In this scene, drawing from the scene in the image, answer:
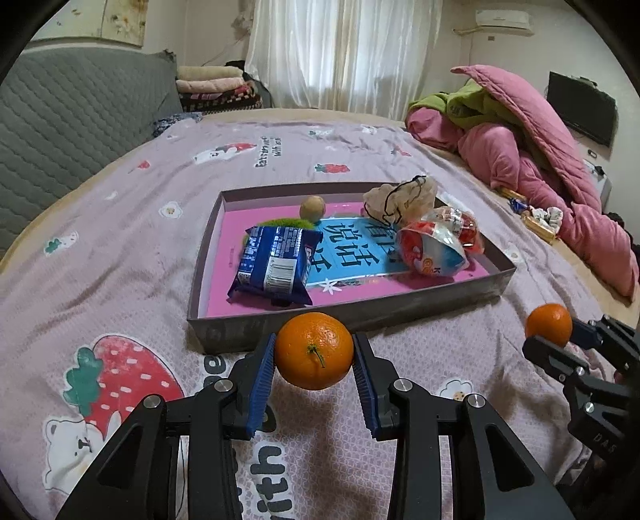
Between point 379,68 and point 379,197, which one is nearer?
point 379,197

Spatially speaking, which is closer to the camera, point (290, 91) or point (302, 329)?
point (302, 329)

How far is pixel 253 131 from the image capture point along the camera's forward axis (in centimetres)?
69.1

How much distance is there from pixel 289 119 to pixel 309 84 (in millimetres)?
1714

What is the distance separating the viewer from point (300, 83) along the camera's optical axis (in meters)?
2.054

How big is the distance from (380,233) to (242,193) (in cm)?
19.1

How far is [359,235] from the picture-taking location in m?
0.282

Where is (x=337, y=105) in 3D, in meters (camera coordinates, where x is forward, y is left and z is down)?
(2.289, -0.240, -1.888)

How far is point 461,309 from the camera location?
203 millimetres

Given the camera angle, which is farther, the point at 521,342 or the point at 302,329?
the point at 521,342

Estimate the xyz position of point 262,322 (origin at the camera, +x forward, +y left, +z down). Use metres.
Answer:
(0.152, 0.034, 0.030)

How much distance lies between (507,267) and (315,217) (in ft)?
0.754

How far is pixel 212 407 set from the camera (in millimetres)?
65

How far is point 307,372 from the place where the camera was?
0.326 ft

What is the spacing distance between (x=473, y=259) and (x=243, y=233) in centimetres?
27.6

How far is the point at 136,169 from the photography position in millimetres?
446

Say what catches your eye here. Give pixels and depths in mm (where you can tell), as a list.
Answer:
- beige scrunchie (400, 200): 260 mm
- blue-pink book (353, 248): 259 mm
- clear red-and-blue packet (438, 244)
- shallow grey box (256, 321): 150 mm
- blue snack pack (275, 263): 187 mm
- orange tangerine (313, 357): 100 mm

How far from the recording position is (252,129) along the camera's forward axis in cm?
70.7
